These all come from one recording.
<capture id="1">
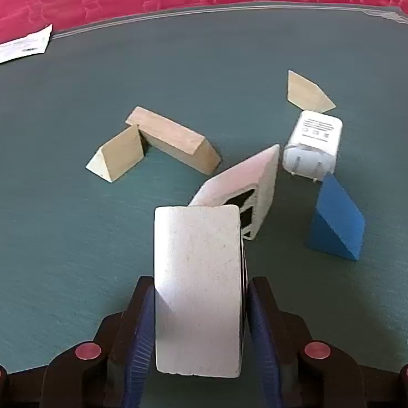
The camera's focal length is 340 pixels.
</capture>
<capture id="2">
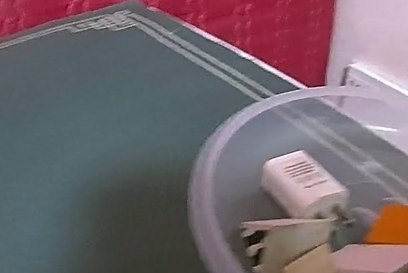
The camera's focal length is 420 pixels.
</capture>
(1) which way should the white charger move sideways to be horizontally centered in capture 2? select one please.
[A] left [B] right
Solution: A
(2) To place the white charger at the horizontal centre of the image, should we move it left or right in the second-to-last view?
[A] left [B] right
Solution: A
